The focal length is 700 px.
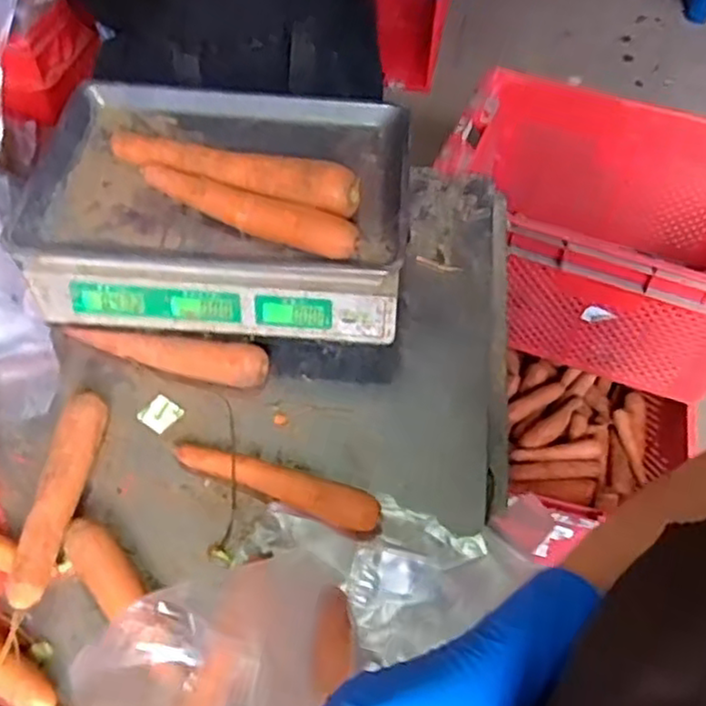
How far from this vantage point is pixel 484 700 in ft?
0.97

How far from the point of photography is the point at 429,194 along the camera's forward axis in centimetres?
83.6

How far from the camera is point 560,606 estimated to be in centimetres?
32.7

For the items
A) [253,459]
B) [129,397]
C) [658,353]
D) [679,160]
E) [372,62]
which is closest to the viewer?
[253,459]

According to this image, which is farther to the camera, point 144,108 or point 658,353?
point 658,353

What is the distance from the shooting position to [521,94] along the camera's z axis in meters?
1.30

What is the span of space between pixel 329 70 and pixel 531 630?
0.73 metres

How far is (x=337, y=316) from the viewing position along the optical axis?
630 millimetres

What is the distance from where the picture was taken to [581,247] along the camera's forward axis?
3.480 ft

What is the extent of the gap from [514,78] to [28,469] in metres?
1.05

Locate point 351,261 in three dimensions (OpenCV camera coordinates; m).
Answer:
(-0.001, -0.078, 0.604)

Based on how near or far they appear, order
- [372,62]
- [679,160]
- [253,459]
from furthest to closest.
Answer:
[679,160] > [372,62] > [253,459]

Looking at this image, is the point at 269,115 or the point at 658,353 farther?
the point at 658,353

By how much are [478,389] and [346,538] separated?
0.21 metres

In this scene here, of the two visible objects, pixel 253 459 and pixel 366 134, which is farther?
pixel 366 134

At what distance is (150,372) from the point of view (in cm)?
67.3

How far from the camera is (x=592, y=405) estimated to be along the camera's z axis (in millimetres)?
1458

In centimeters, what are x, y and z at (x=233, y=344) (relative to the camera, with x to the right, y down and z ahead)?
(-10.8, -0.7, 64.9)

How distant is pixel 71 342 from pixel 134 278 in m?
0.13

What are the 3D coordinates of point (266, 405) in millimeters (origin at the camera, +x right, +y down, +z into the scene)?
(-79, 49, 655)

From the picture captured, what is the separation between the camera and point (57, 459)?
22.75 inches

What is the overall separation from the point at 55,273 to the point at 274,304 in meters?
0.19

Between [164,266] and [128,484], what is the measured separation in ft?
0.62
